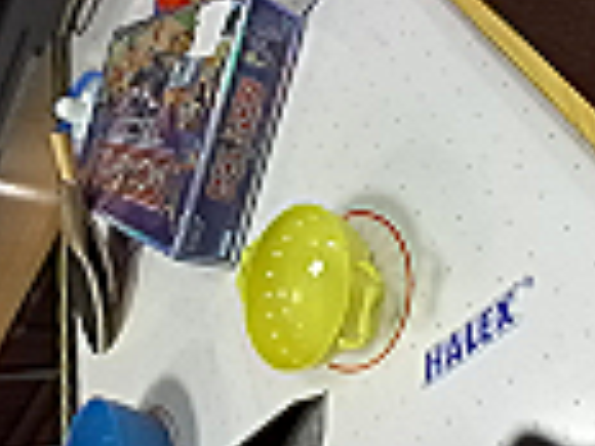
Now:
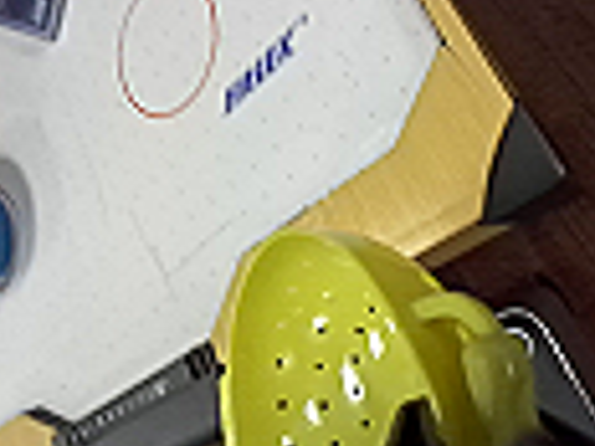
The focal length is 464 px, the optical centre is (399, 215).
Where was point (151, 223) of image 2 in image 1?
out of view
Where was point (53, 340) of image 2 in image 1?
out of view
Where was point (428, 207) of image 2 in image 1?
out of view
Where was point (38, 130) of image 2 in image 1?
[210, 359]
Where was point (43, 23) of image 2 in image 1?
[227, 255]
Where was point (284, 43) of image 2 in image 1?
[503, 308]
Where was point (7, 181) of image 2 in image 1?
[174, 408]
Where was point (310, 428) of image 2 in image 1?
out of view
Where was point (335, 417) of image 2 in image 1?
out of view
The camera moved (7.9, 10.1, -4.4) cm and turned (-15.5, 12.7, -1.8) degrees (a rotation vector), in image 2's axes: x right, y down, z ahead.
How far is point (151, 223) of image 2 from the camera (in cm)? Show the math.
In image 1: out of view, so can't triangulate
Estimated depth ≈ 39.3 cm
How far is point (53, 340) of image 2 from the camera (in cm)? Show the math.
In image 1: out of view, so can't triangulate
Estimated depth ≈ 46.3 cm
